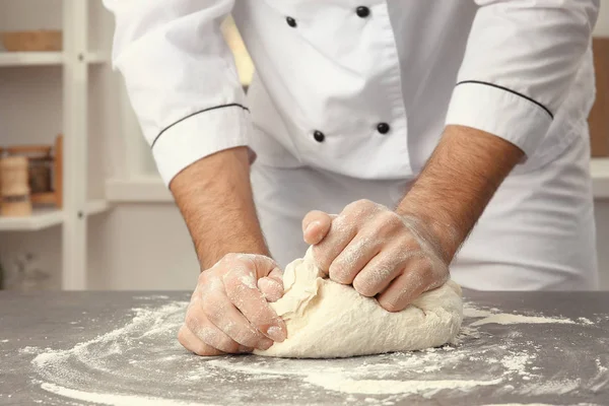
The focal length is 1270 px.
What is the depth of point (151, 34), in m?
1.82
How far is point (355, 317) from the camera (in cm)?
146.8
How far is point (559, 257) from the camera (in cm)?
196.4
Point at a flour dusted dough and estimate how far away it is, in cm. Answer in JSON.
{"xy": [357, 318], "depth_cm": 146.5}
